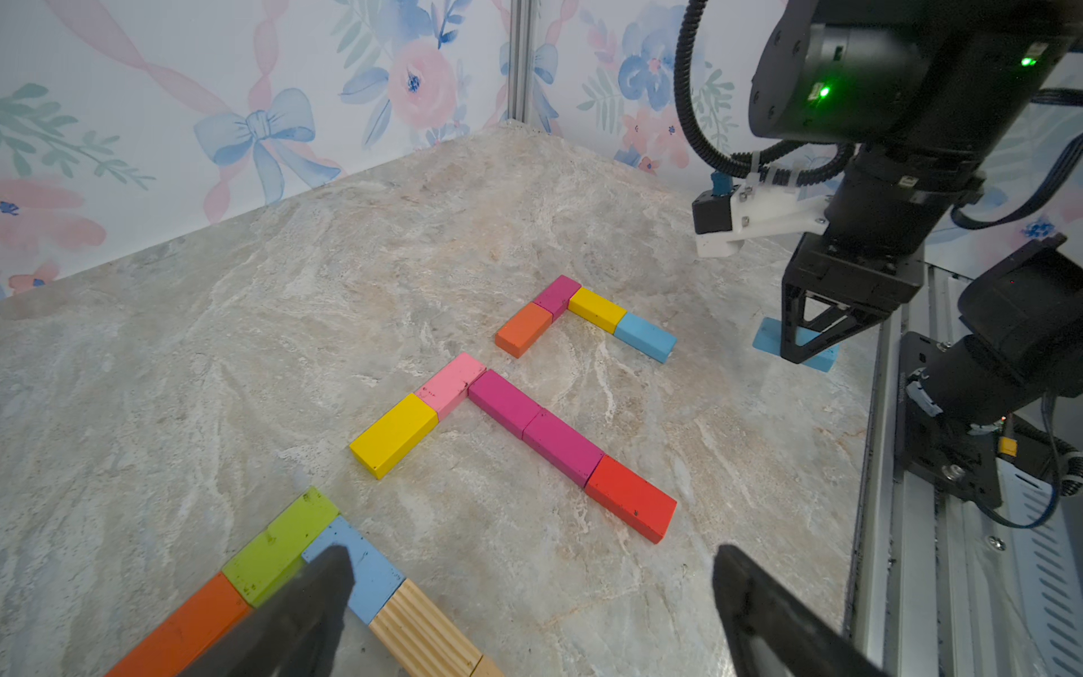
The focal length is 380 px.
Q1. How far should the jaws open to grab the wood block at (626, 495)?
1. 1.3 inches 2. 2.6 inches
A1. 1

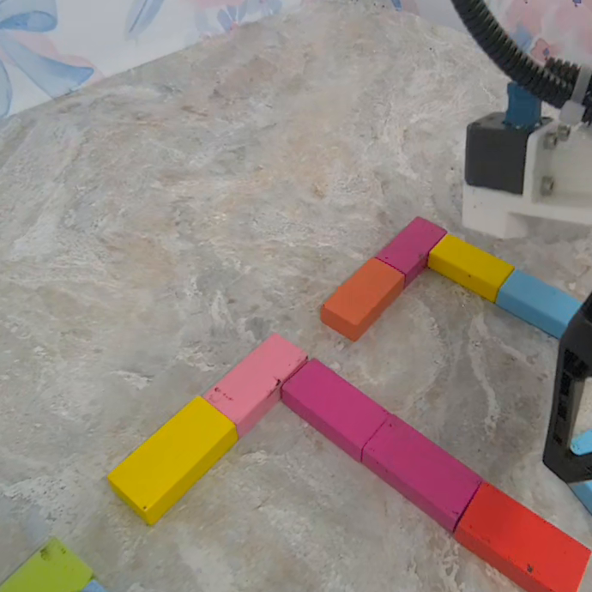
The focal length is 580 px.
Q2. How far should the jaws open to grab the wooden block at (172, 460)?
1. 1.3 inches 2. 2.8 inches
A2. 1

